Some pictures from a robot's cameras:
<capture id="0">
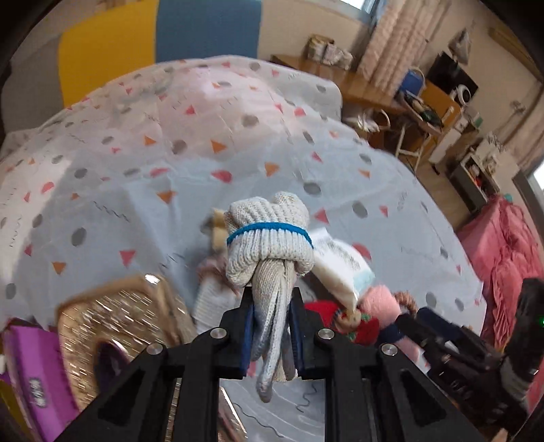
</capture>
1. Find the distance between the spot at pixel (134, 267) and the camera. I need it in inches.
8.6in.
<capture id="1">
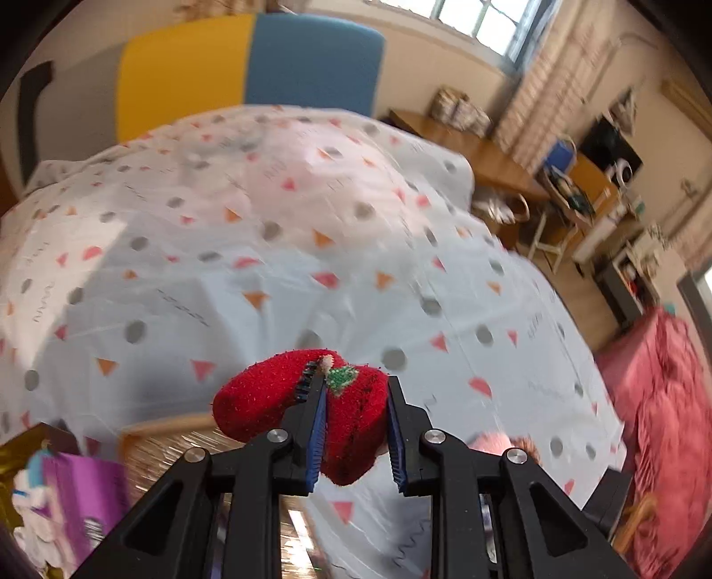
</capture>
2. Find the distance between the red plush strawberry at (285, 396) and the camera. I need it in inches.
4.8in.
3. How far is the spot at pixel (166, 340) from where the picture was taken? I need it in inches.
10.1in.
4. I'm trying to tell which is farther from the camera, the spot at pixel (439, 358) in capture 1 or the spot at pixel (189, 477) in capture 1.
The spot at pixel (439, 358) in capture 1.
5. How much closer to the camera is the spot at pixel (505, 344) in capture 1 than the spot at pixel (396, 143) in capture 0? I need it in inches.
41.4in.
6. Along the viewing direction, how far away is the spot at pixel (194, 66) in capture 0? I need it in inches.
17.9in.
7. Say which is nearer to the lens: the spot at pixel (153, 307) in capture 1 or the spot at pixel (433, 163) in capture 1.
The spot at pixel (153, 307) in capture 1.
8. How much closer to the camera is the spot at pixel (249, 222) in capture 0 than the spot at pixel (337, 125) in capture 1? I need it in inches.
15.8in.
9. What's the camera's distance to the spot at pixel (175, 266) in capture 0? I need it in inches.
8.9in.
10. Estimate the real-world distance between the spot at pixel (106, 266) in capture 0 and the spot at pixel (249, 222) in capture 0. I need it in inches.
9.1in.
